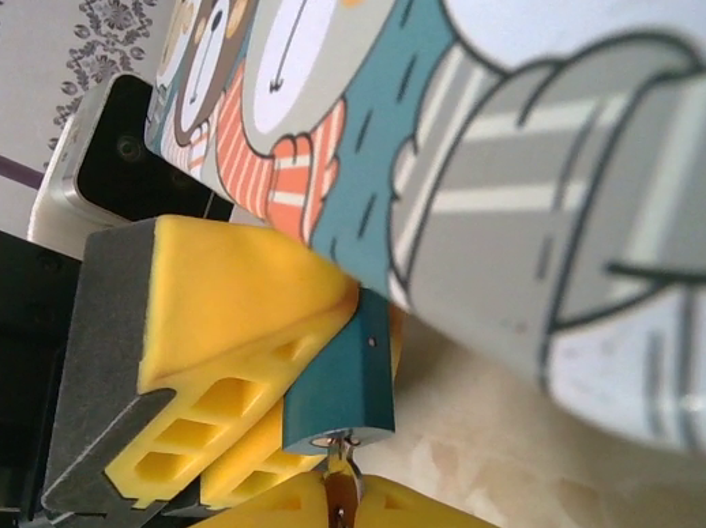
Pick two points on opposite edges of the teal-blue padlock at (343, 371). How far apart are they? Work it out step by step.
Physical span ≈ 1.5 cm
Edge pixels: (301, 373), (391, 369)
Span in the image = √((391 - 301)² + (373 - 369)²) = 90 px
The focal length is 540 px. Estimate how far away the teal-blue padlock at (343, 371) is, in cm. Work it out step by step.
Depth = focal length · physical span / span in the image = 540 · 1.5 / 90 = 9.0 cm
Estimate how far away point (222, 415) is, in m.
0.097
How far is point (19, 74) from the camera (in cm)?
53.1
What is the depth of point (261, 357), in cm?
8.8
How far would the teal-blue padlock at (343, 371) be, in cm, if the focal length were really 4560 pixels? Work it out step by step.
Depth = focal length · physical span / span in the image = 4560 · 1.5 / 90 = 76.0 cm
